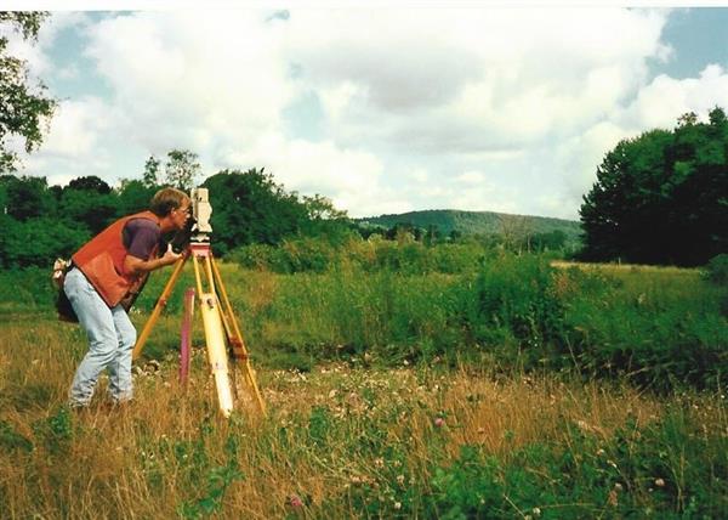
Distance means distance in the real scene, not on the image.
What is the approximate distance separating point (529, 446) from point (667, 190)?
121 ft

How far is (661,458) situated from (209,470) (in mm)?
2295

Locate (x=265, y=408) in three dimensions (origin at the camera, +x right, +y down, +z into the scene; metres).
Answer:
(-0.67, 1.01, 4.86)

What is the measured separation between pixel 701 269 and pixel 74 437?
987cm

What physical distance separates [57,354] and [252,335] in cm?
306

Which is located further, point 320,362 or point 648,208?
point 648,208

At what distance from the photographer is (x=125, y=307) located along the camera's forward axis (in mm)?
5371

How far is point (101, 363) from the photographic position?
495 centimetres

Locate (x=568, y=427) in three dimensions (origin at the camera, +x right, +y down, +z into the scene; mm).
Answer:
(1133, 924, 3969)

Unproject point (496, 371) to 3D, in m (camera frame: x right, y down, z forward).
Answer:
(1.37, 1.15, 7.41)

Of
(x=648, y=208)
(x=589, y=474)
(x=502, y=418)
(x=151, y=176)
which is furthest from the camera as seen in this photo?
(x=151, y=176)

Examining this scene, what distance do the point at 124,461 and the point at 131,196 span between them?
36.5 m

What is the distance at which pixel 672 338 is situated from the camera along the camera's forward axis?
6.86 metres

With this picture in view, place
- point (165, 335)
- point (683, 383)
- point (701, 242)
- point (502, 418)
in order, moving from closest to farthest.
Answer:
point (502, 418) → point (683, 383) → point (165, 335) → point (701, 242)

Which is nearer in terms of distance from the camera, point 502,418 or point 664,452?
point 664,452

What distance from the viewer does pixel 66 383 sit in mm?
5805

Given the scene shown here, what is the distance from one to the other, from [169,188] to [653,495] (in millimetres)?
3614

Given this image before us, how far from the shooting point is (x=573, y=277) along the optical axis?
938 cm

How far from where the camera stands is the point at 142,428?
15.1 feet

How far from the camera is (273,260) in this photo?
21.0m

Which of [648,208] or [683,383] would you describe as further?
[648,208]

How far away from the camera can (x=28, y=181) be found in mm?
26547

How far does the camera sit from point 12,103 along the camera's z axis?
19953mm
